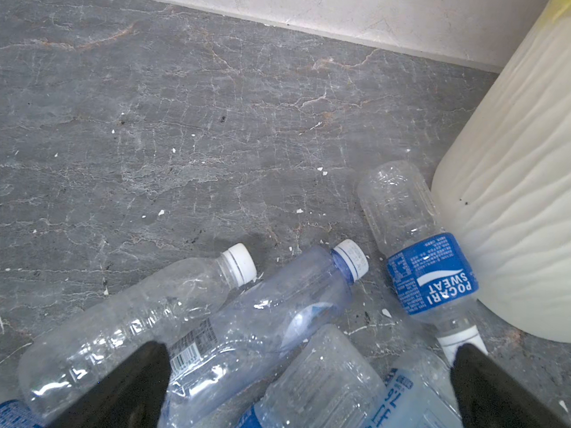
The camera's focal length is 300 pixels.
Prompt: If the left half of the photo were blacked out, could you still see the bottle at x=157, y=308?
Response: no

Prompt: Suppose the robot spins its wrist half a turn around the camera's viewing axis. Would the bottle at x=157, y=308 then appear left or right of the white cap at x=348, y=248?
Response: right

